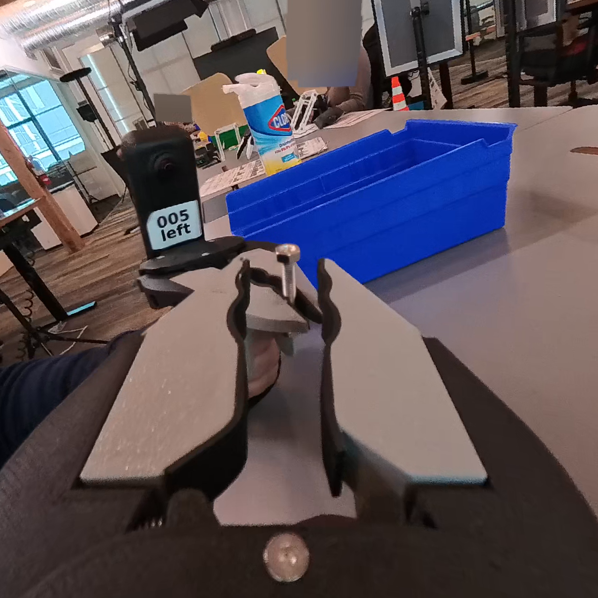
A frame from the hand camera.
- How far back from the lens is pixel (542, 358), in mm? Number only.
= 255
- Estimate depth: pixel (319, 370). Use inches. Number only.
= 12
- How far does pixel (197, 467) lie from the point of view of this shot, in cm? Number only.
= 7
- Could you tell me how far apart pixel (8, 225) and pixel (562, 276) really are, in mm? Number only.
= 2784
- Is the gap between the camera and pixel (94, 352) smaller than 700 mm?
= yes
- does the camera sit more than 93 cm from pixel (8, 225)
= yes
